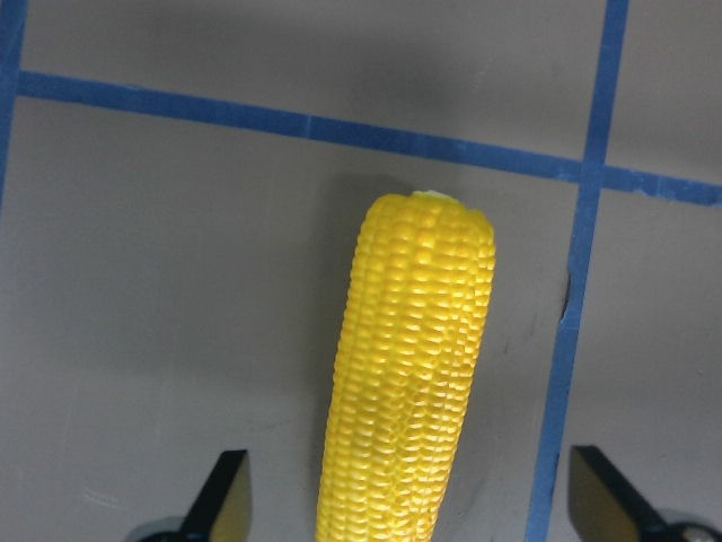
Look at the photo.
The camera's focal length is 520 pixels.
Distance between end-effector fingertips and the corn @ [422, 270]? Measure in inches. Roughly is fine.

approx. 2 in

